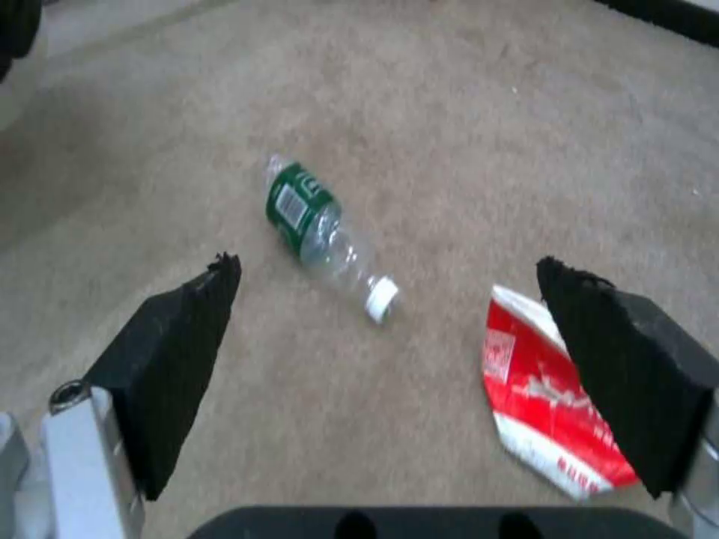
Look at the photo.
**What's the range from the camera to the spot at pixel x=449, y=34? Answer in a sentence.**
The camera is separated from the spot at pixel x=449, y=34 by 72.4 centimetres.

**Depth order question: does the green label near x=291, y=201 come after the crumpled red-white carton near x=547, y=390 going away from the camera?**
yes

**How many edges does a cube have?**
A cube has twelve edges.

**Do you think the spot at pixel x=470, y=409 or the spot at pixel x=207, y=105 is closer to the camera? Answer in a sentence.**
Of the two, the spot at pixel x=470, y=409 and the spot at pixel x=207, y=105, the one nearest the camera is the spot at pixel x=470, y=409.

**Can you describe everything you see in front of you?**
I see a plain, beige-grey floor with litter lying on it, viewed between the two black fingers of my gripper. A clear bottle lies on its side near the middle, and a red and white piece of packaging with printed text is on the right, partly hidden by a finger. Dark objects are just visible at the top corners.

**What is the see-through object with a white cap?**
A plastic bottle

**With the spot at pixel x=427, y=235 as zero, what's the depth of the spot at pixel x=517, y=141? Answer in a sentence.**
The range offset of the spot at pixel x=517, y=141 beyond the spot at pixel x=427, y=235 is 12.1 centimetres.

